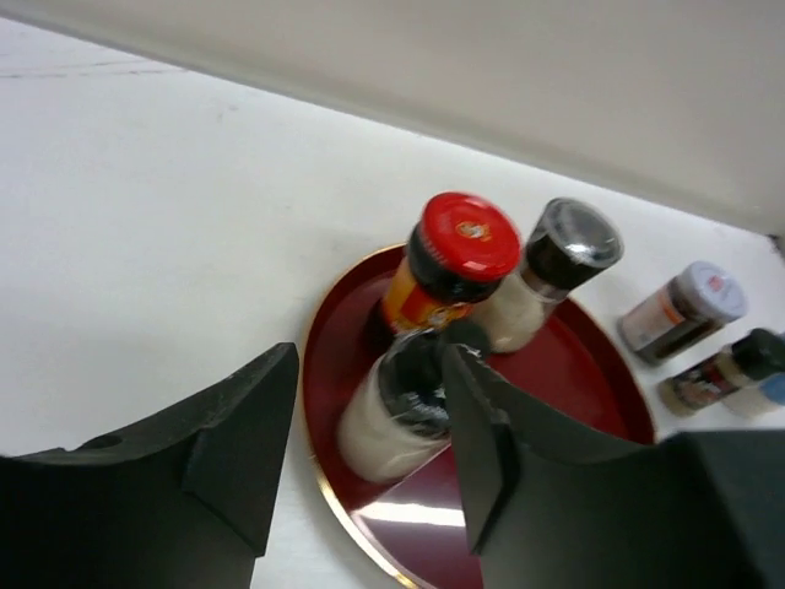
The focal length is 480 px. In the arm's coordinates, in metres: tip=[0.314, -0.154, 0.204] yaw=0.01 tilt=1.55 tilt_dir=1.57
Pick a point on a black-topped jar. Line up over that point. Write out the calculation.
Black-topped jar: at (394, 428)
Where the gripper would land: (270, 511)
Error right in the image ~ 0.049 m
Error up in the image ~ 0.026 m
Image right, in the arm's axes = (cos(yaw), sin(yaw)) = (cos(0.01), sin(0.01)) = (1.000, 0.010)
Image up, in the arm's axes = (-sin(yaw), cos(yaw)) = (-0.010, 1.000)
Move = error right * image right + error up * image up = 0.049 * (1.000, 0.010) + 0.026 * (-0.010, 1.000) = (0.049, 0.026) m
Goal = tip + move = (0.314, -0.154) + (0.049, 0.026) = (0.363, -0.128) m
Length of the move = sqrt(0.049**2 + 0.026**2) = 0.055 m
Lined up before the move (within 0.02 m)? 0.055 >= 0.02, so no
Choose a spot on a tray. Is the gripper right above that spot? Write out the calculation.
Tray: at (407, 524)
Where the gripper would land: (270, 511)
Error right in the image ~ 0.090 m
Error up in the image ~ -0.002 m
Image right, in the arm's axes = (cos(yaw), sin(yaw)) = (cos(0.01), sin(0.01)) = (1.000, 0.010)
Image up, in the arm's axes = (-sin(yaw), cos(yaw)) = (-0.010, 1.000)
Move = error right * image right + error up * image up = 0.090 * (1.000, 0.010) + (-0.002) * (-0.010, 1.000) = (0.090, -0.001) m
Goal = tip + move = (0.314, -0.154) + (0.090, -0.001) = (0.404, -0.155) m
Length of the move = sqrt(0.090**2 + (-0.001)**2) = 0.090 m
Lined up (within 0.02 m)? 0.090 >= 0.02, so no
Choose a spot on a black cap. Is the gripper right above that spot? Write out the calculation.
Black cap: at (758, 352)
Where the gripper would land: (270, 511)
Error right in the image ~ 0.350 m
Error up in the image ~ 0.120 m
Image right, in the arm's axes = (cos(yaw), sin(yaw)) = (cos(0.01), sin(0.01)) = (1.000, 0.010)
Image up, in the arm's axes = (-sin(yaw), cos(yaw)) = (-0.010, 1.000)
Move = error right * image right + error up * image up = 0.350 * (1.000, 0.010) + 0.120 * (-0.010, 1.000) = (0.349, 0.123) m
Goal = tip + move = (0.314, -0.154) + (0.349, 0.123) = (0.663, -0.031) m
Length of the move = sqrt(0.349**2 + 0.123**2) = 0.370 m
Lined up (within 0.02 m)? 0.370 >= 0.02, so no
